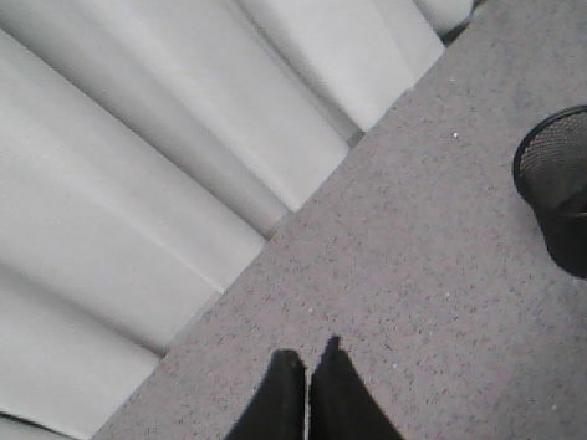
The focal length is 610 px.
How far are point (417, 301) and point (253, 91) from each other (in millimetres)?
232

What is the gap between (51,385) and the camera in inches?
22.01

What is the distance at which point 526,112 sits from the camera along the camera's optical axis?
1.846 feet

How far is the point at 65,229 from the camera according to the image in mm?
530

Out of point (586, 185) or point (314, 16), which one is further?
point (314, 16)

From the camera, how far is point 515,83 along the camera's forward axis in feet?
1.926

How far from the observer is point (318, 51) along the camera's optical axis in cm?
57.9

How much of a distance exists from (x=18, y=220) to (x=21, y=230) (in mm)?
11

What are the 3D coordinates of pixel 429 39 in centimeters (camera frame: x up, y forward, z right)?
(19.0, 64.3, 14.3)

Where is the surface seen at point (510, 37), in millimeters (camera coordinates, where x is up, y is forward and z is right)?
(185, 621, 221)

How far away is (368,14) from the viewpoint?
57.1 cm

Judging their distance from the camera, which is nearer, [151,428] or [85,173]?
[85,173]

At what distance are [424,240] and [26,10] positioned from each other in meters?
0.362

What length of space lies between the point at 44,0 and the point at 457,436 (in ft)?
1.405

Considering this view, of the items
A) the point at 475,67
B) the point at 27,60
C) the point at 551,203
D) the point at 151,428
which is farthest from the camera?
the point at 475,67

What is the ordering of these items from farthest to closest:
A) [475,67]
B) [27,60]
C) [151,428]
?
1. [475,67]
2. [151,428]
3. [27,60]

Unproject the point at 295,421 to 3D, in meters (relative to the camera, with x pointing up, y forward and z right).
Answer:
(-0.028, 0.086, 0.000)

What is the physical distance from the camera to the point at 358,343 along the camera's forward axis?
1.708 feet

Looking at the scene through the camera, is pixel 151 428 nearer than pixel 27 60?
No

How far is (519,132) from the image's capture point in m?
0.555

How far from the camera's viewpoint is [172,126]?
21.47 inches

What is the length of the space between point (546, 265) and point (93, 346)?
0.402 meters

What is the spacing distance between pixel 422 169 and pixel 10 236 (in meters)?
0.370
